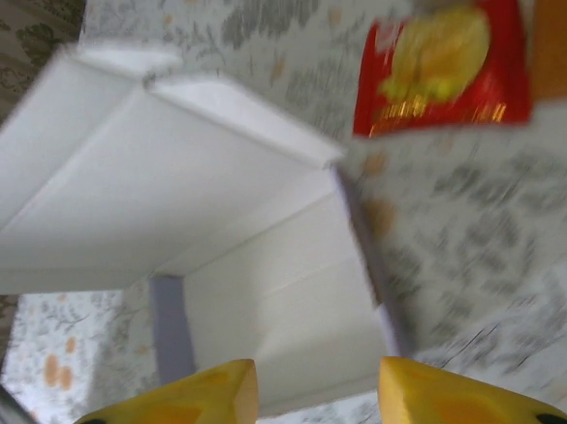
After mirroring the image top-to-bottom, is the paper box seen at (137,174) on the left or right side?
left

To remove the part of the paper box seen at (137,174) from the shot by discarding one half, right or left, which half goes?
left

